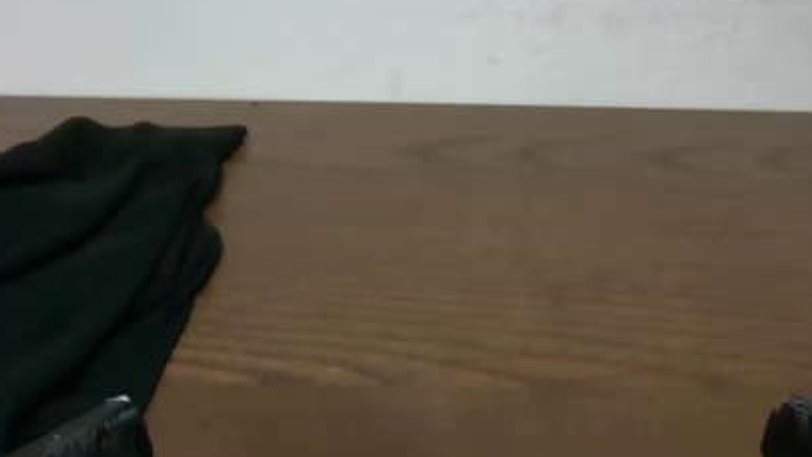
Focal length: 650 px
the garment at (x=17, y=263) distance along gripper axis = 23 centimetres
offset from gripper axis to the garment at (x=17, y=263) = left by 24 centimetres; down by 11 centimetres
